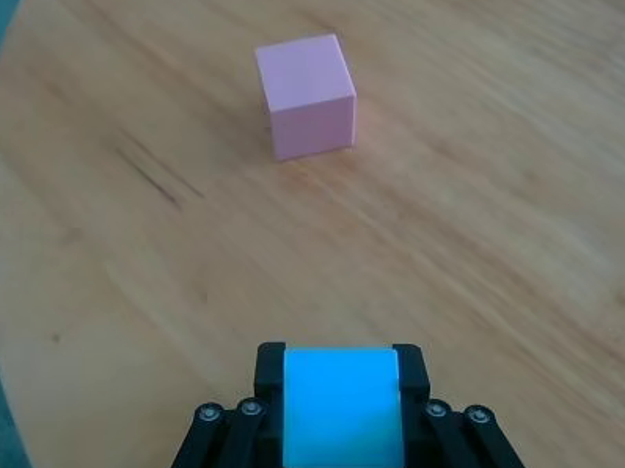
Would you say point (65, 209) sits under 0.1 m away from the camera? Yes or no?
no
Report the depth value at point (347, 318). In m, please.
approx. 0.202 m
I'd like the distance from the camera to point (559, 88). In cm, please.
approx. 24.2 cm
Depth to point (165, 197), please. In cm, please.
approx. 22.6 cm
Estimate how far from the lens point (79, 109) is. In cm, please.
approx. 24.7 cm
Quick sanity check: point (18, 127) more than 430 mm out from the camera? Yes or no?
no
